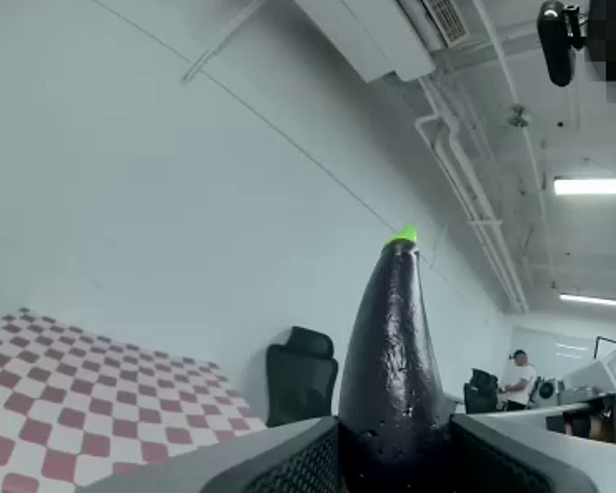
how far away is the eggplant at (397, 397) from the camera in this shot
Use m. 0.08 m
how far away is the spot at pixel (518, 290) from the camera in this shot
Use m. 3.10 m
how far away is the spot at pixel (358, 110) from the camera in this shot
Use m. 1.98 m
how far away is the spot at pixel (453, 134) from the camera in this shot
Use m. 1.71 m
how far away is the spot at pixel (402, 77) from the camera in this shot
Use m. 1.57 m
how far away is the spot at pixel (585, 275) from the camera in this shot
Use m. 2.87 m
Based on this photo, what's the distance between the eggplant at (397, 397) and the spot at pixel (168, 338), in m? 1.43 m
